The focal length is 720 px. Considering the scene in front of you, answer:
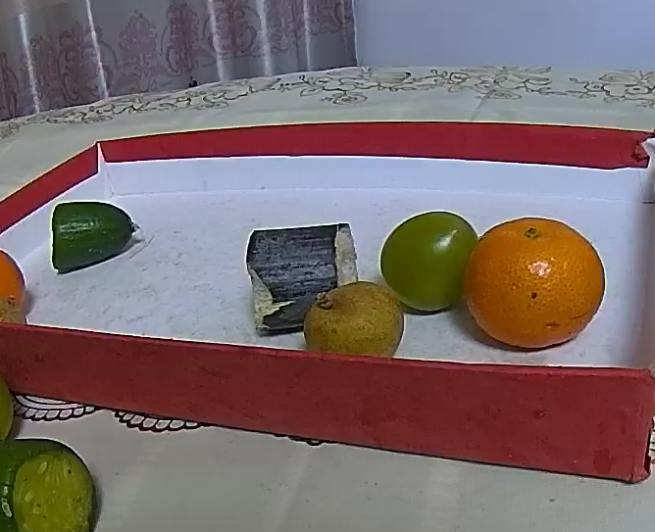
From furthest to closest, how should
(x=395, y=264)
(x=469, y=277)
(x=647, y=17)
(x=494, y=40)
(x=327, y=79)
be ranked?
(x=494, y=40) > (x=647, y=17) > (x=327, y=79) > (x=395, y=264) > (x=469, y=277)

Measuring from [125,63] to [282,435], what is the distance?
99.2 centimetres

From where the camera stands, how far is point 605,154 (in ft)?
1.02

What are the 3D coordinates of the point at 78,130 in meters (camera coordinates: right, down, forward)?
(-0.224, -0.126, 0.624)

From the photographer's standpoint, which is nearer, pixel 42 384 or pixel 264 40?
pixel 42 384

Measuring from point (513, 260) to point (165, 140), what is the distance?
0.25 metres

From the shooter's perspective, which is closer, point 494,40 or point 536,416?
point 536,416

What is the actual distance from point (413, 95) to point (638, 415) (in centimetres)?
42.5

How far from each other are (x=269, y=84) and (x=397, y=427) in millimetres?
509

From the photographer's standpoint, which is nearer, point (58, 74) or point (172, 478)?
point (172, 478)

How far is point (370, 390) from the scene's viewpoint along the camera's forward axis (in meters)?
0.18

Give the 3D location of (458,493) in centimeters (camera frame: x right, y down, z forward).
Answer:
(3.2, 5.7, 17.5)

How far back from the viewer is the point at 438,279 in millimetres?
239

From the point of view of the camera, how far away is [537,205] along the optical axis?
31.7 centimetres

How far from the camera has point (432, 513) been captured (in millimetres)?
171

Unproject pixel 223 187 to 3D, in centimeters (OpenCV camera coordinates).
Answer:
(-5.7, -4.3, 39.2)

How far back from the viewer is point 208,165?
1.292 ft

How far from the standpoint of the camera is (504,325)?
0.700 feet

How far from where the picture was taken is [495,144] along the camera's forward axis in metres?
0.33

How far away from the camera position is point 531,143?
0.33 m

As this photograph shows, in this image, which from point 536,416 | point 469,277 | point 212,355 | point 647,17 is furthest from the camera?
point 647,17

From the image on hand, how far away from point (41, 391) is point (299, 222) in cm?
14.3

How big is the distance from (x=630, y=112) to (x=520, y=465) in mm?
377
